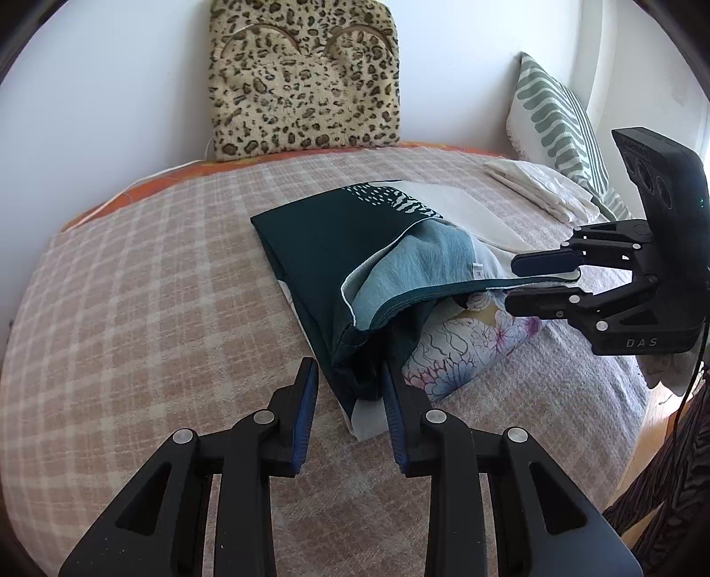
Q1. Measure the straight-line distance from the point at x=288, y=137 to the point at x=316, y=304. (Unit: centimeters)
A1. Roughly 37.3 centimeters.

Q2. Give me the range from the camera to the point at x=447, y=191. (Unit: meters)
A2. It's about 0.308 meters away.

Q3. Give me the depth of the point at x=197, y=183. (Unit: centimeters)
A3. It's 33.0 centimeters away.

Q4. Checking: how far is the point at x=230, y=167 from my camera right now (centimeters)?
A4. That's 37.3 centimeters.

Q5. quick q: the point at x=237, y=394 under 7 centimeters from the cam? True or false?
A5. False.

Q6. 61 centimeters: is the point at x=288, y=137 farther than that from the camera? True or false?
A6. False.

